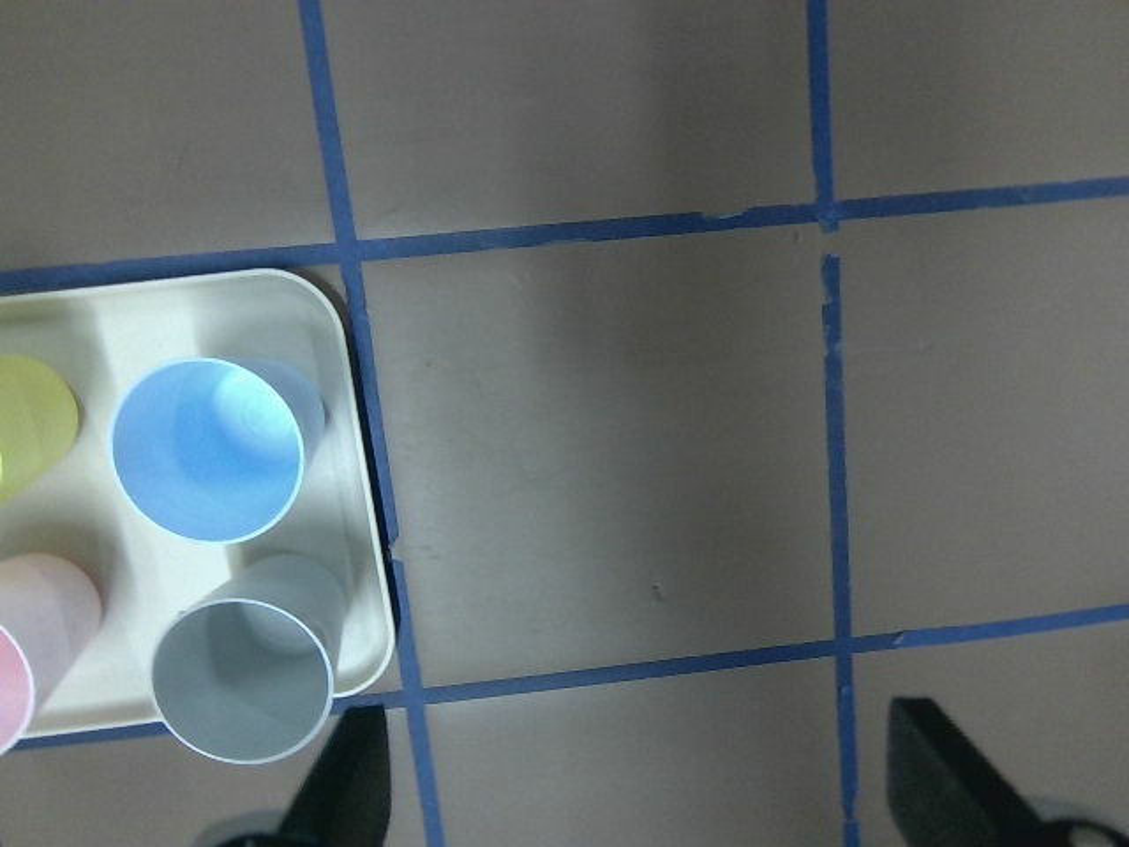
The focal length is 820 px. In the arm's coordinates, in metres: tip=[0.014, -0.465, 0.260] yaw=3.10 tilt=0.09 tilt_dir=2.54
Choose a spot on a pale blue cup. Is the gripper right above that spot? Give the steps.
Pale blue cup: at (214, 440)
Where the gripper would land: (558, 456)
Error right in the picture ≈ -0.169 m
Error up in the picture ≈ 0.016 m
Picture right, in the arm's axes = (cos(yaw), sin(yaw)) = (cos(3.10), sin(3.10)) = (-0.999, 0.042)
Picture up, in the arm's axes = (-sin(yaw), cos(yaw)) = (-0.042, -0.999)
Move = error right · picture right + error up · picture up = -0.169 · (-0.999, 0.042) + 0.016 · (-0.042, -0.999) = (0.168, -0.023) m
Target = tip + move = (0.014, -0.465) + (0.168, -0.023) = (0.182, -0.488) m
Length of the move = √(0.168² + (-0.023)²) = 0.170 m
Lined up (within 0.02 m)? 0.170 ≥ 0.02, so no
